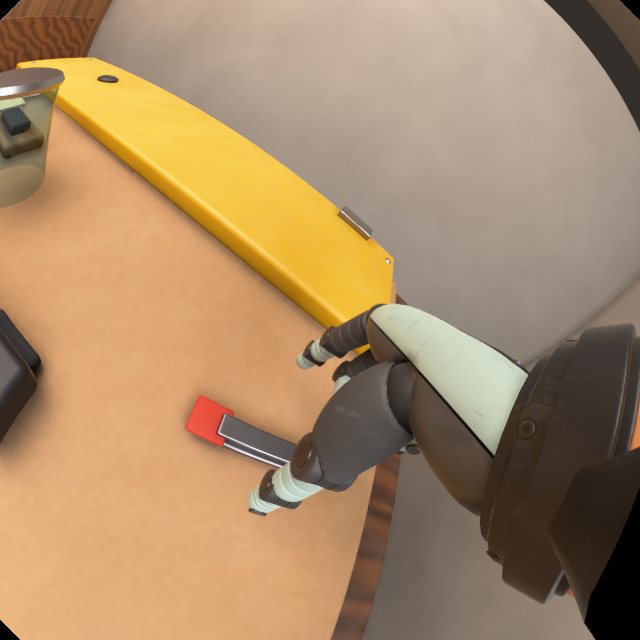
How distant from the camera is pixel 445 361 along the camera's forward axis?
0.209 ft

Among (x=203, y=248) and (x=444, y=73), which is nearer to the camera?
(x=203, y=248)

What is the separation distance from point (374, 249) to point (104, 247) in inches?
18.00

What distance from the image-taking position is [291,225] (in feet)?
1.160

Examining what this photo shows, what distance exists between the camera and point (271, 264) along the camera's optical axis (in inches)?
11.25

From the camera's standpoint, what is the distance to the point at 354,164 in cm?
76.1

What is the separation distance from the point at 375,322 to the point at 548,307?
1158 millimetres

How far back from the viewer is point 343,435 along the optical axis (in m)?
0.077

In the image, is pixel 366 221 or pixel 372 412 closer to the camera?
pixel 372 412

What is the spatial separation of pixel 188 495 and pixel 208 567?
0.176 feet

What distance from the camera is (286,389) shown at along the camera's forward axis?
23.6 cm

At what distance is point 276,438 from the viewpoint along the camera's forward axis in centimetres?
18.5

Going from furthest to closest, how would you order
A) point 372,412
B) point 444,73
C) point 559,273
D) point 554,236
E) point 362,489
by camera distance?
point 559,273 → point 554,236 → point 444,73 → point 362,489 → point 372,412

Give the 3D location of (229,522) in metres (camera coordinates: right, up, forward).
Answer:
(-0.062, -0.139, 0.137)

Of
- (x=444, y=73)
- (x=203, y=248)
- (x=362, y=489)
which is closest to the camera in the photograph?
(x=362, y=489)

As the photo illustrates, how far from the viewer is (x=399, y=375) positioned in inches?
2.96

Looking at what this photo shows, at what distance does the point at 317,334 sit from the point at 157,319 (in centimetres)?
17.6

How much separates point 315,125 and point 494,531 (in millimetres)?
964

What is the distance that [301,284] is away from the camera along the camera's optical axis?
11.52 inches

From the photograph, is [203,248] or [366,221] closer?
[203,248]

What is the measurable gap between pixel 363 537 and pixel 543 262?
1.045 m

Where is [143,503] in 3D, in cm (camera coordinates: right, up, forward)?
(-11.0, -11.5, 11.1)

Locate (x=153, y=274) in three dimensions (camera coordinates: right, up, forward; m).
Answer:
(-0.155, 0.042, 0.209)
